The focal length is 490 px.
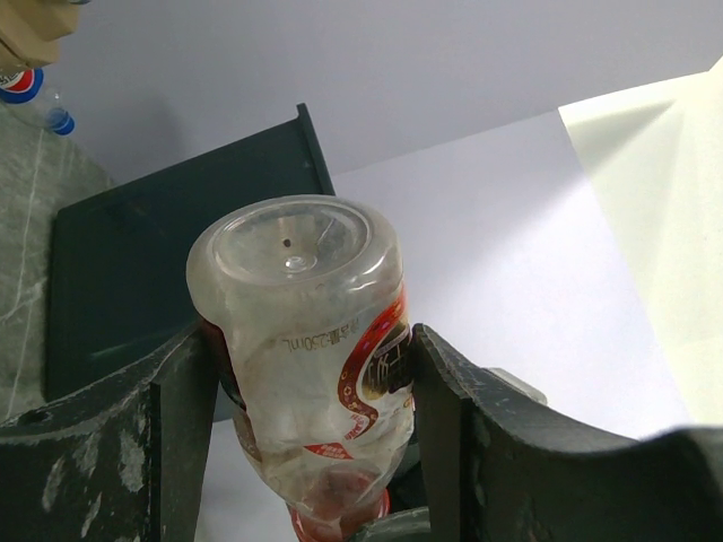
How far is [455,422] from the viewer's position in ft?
0.284

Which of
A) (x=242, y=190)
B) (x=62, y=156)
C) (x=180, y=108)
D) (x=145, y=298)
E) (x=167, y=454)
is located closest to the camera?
(x=167, y=454)

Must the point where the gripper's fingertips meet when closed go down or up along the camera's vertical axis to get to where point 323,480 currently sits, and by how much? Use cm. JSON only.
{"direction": "down", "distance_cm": 4.5}

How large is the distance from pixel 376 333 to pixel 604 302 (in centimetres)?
91.2

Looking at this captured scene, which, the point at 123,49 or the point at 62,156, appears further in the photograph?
the point at 62,156

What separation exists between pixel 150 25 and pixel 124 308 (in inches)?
13.81

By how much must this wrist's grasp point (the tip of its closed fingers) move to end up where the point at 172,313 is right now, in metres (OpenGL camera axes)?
(-0.180, -0.025, -0.338)

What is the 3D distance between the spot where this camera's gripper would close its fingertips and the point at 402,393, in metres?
0.032

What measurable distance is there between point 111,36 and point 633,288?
0.932 metres

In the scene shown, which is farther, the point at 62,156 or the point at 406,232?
the point at 406,232

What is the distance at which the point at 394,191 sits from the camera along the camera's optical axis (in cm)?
100.8

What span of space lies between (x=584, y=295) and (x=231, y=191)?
0.689 metres

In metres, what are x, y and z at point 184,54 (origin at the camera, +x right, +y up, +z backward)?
(-0.236, 0.288, -0.636)

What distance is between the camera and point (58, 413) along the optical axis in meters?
0.075

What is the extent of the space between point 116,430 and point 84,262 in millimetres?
547

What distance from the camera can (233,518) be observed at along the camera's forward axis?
0.825 meters

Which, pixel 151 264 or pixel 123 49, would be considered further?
pixel 123 49

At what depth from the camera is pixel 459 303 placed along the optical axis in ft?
3.057

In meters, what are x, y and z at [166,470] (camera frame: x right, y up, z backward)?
(-0.037, -0.038, -0.090)

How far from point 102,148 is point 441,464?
798 mm

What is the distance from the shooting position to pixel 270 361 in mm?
119

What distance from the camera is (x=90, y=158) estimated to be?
74.9cm

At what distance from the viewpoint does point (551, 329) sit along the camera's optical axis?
2.981ft

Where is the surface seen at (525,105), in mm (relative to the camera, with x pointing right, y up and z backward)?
(333, 336, -1005)

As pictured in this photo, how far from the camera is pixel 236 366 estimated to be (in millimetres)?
123

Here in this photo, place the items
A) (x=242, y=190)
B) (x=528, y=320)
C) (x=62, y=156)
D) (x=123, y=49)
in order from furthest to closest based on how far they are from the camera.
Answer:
(x=528, y=320) > (x=62, y=156) > (x=123, y=49) > (x=242, y=190)

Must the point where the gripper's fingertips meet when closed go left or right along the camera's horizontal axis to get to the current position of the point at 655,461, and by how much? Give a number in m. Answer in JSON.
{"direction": "right", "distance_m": 0.036}
